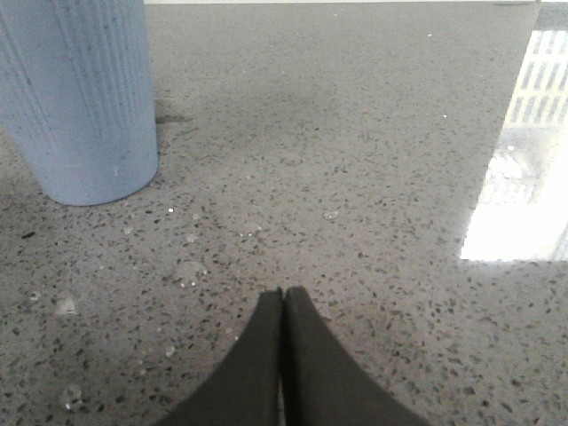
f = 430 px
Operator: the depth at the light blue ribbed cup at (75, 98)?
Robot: about 168 millimetres
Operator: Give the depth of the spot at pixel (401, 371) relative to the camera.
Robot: about 137 millimetres
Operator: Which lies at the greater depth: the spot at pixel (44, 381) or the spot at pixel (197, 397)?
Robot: the spot at pixel (44, 381)
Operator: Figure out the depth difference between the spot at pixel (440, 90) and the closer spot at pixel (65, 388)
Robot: about 172 millimetres
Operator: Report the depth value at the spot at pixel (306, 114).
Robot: about 278 millimetres
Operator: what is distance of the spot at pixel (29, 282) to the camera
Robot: about 168 millimetres
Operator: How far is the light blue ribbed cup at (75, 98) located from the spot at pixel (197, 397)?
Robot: about 139 millimetres
